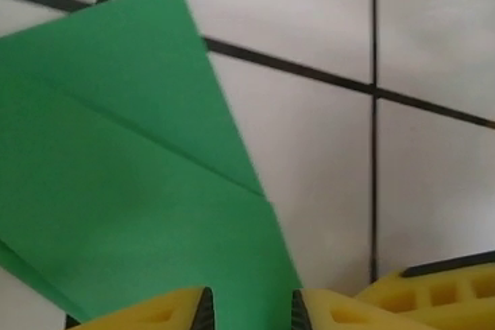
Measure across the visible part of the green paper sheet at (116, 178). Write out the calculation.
Actual size: about 4.5 cm
Opposite edges: (38, 269), (171, 115)
Size in pixels = sqrt((171 - 38)^2 + (269 - 115)^2) = 203 px
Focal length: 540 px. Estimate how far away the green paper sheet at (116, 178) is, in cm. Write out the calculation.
Distance = focal length * actual size / size in pixels = 540 * 4.5 / 203 = 12.0 cm
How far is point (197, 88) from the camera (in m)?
0.13
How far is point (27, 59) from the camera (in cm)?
10.9
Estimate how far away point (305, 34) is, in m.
0.16
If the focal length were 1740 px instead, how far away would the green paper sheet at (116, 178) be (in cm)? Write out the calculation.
Distance = focal length * actual size / size in pixels = 1740 * 4.5 / 203 = 38.6 cm
